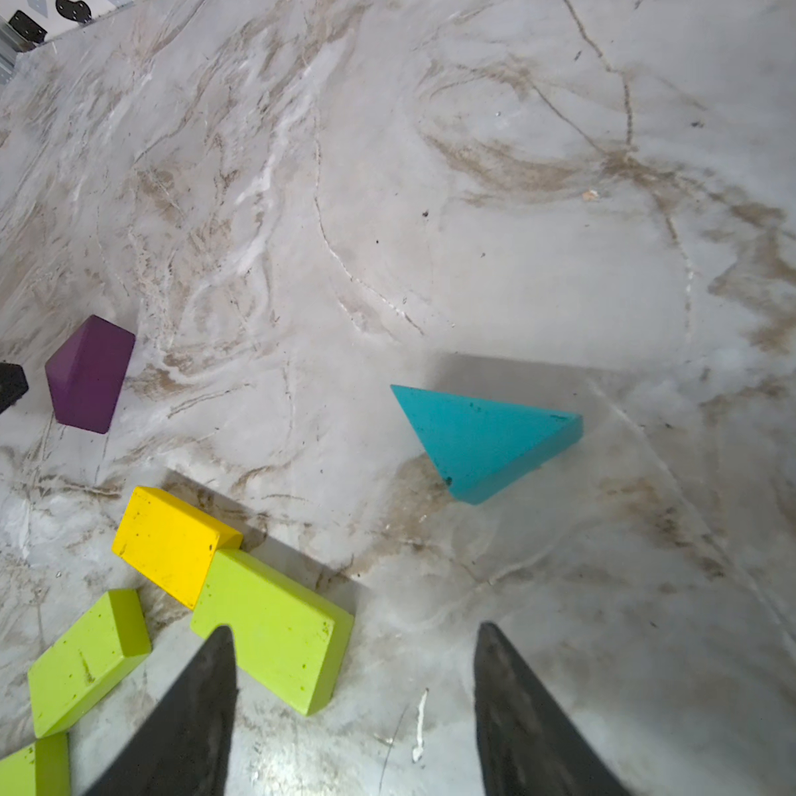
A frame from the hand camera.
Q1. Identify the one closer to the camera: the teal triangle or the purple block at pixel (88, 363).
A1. teal triangle

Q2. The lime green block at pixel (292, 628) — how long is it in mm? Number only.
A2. 61

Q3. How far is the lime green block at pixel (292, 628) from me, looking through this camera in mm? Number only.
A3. 155

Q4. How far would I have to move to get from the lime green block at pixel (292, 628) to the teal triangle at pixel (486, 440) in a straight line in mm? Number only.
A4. 91

